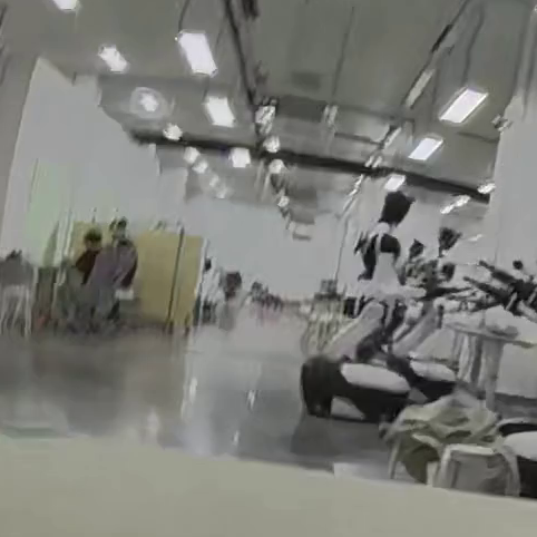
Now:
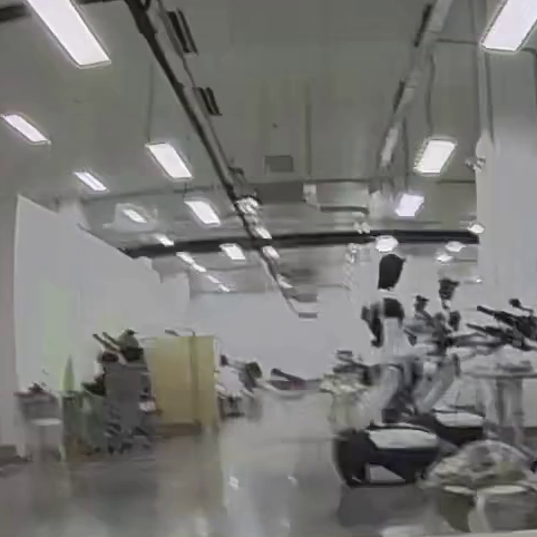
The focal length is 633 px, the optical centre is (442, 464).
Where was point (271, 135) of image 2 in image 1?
[303, 49]
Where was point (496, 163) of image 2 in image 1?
[523, 127]
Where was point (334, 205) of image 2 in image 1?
[351, 133]
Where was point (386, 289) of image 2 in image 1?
[387, 224]
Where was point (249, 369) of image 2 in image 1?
[230, 278]
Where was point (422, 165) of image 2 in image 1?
[448, 113]
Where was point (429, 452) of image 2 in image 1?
[397, 397]
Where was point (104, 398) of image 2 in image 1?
[84, 277]
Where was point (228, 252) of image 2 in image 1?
[235, 157]
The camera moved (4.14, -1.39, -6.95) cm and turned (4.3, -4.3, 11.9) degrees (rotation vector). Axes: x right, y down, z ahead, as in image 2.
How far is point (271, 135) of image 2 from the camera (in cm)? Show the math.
Same point in image 1: (303, 49)
Lens distortion: too large to triangulate
Depth ≈ 819.8 cm
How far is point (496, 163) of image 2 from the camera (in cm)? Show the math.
Same point in image 1: (523, 127)
Lens distortion: too large to triangulate
Depth ≈ 616.9 cm
